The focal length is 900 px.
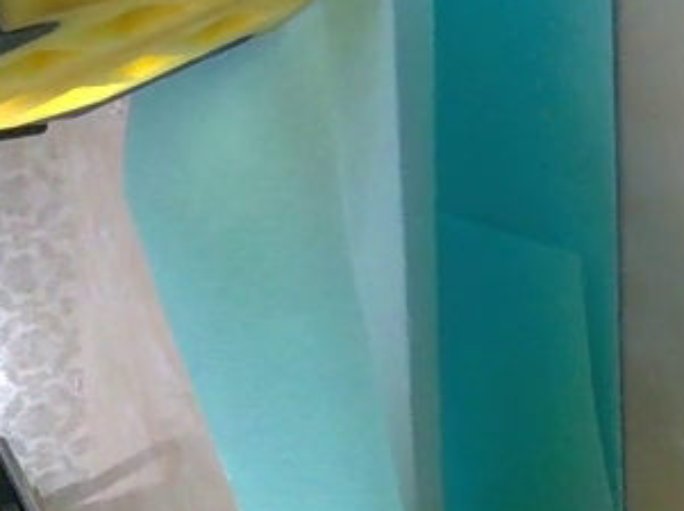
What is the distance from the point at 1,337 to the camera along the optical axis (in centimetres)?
39.9

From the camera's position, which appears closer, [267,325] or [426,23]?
[426,23]

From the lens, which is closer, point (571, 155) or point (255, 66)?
point (571, 155)

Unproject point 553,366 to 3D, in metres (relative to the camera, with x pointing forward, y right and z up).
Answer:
(0.083, 0.020, -0.011)

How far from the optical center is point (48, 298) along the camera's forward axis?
0.296 meters

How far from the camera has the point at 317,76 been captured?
0.369 ft

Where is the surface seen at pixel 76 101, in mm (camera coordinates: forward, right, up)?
(123, -35, 21)

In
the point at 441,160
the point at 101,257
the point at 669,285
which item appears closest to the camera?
the point at 669,285

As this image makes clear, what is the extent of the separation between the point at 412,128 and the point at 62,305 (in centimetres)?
22.3

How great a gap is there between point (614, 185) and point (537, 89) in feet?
0.039

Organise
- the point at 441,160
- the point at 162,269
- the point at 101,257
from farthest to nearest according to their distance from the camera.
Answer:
1. the point at 101,257
2. the point at 162,269
3. the point at 441,160

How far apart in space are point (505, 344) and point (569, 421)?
10 millimetres

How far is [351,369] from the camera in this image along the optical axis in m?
0.113

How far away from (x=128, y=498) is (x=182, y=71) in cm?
14.6

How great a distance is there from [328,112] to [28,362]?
270mm

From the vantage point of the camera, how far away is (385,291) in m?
0.104

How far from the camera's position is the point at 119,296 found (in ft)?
0.724

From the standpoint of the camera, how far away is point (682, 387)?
72 mm

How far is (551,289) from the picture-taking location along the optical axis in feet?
0.268

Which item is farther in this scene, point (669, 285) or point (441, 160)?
point (441, 160)

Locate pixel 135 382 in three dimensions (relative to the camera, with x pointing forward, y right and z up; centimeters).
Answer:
(22.0, -4.9, -3.0)

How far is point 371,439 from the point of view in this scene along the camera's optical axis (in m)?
0.112
